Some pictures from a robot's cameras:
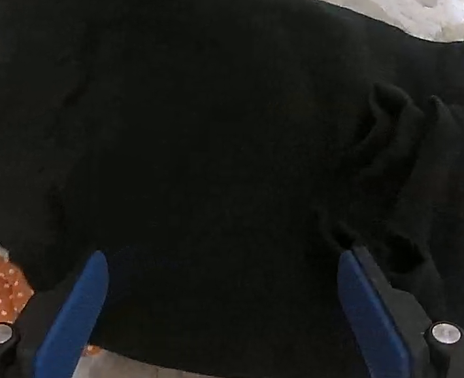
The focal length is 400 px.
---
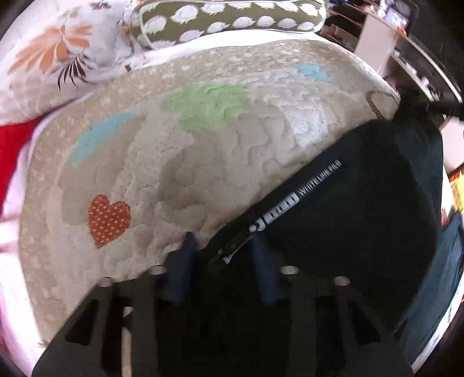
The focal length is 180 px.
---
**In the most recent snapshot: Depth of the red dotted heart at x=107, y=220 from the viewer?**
The red dotted heart at x=107, y=220 sits about 12.7 centimeters away.

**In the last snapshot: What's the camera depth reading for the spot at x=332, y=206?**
11.3 centimeters from the camera.

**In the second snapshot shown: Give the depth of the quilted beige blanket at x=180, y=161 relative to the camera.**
Around 14.3 centimeters.

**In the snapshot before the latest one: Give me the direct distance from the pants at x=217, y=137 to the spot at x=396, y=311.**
It's about 9.1 centimeters.

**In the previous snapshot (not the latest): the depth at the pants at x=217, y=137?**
Its depth is about 14.9 centimeters.

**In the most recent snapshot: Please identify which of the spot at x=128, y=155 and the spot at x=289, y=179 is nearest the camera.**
The spot at x=289, y=179, it seems.

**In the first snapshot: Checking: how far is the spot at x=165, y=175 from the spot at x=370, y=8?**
That's roughly 17.8 centimeters.

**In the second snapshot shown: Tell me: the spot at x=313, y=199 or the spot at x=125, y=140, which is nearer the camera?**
The spot at x=313, y=199 is nearer the lens.

